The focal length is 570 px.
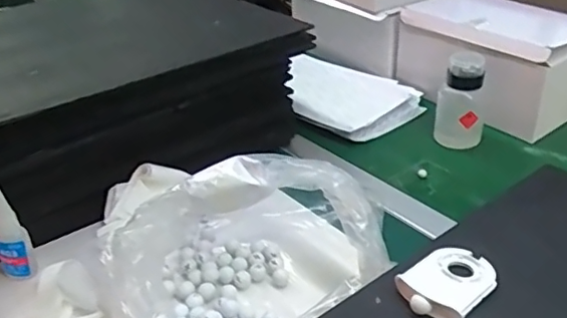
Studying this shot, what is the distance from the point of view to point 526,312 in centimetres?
44.3

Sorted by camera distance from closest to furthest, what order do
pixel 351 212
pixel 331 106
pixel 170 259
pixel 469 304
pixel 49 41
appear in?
pixel 469 304 → pixel 351 212 → pixel 170 259 → pixel 49 41 → pixel 331 106

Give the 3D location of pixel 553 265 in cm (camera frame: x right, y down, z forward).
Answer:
(23.1, 9.1, 48.6)

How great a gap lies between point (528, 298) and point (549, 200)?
0.136 metres

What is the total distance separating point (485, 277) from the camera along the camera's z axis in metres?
0.464

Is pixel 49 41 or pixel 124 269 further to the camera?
pixel 49 41

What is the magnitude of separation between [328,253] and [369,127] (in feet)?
0.786

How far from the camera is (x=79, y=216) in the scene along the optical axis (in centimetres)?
61.6

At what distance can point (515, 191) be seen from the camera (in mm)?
568

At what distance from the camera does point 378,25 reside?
0.871 meters

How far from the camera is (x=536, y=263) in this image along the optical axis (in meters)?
0.488

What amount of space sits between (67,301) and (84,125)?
0.552 feet

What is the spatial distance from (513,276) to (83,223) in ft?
1.435

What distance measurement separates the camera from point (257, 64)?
2.278ft

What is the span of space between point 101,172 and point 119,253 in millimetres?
162

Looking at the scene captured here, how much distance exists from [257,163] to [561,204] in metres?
0.296

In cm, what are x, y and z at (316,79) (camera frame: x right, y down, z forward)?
(5.2, -12.5, 89.9)

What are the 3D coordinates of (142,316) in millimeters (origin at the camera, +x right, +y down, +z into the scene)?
(-110, 123, 445)

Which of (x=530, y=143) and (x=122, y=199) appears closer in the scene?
(x=122, y=199)

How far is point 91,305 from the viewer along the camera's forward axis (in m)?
0.532

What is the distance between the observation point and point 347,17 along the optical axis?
90.5 centimetres

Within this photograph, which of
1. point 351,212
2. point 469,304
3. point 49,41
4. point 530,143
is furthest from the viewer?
point 530,143

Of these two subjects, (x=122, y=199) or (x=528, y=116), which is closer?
(x=122, y=199)
